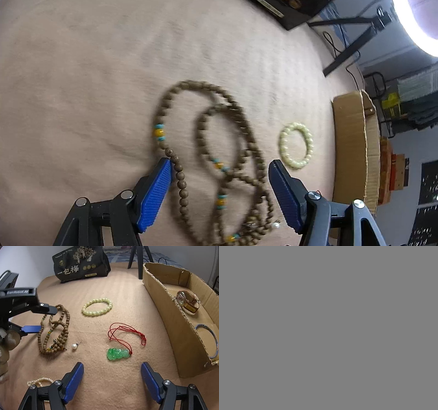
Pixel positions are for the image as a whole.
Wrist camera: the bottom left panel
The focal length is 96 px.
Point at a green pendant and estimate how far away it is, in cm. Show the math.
Position in the image: (118, 353)
Edges: (106, 354), (129, 353)
Apparent span = √((129 − 106)² + (354 − 353)²) = 23 px
Actual span ≈ 3.1 cm
Distance from the camera = focal length × actual span / apparent span = 96 × 3.1 / 23 = 12.9 cm
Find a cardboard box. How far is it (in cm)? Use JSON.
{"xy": [168, 312], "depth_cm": 11.1}
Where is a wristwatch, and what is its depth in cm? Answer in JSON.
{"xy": [187, 302], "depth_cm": 13.8}
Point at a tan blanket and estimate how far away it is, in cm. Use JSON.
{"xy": [114, 398], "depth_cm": 10.0}
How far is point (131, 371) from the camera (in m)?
0.115
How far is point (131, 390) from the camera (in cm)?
10.2
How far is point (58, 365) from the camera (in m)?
0.131
